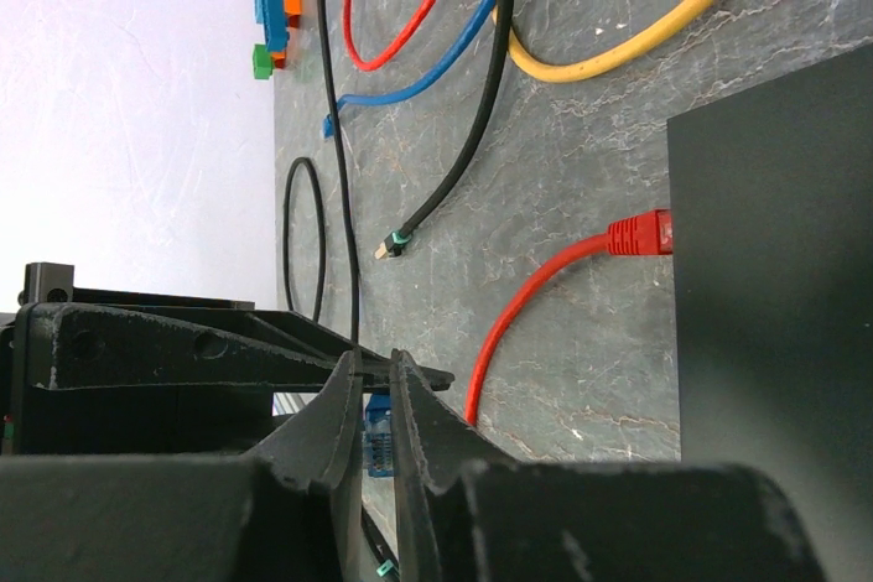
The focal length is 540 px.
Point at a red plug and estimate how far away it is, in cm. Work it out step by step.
Pixel: (639, 234)
Opposite edges: (639, 214), (639, 254)
Size in pixels = 254 - 214 = 40 px
Actual size ≈ 1.2 cm
Depth = focal length * actual size / size in pixels = 540 * 1.2 / 40 = 16.2 cm
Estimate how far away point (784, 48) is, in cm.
13.6
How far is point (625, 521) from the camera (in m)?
0.03
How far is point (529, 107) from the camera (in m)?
0.23
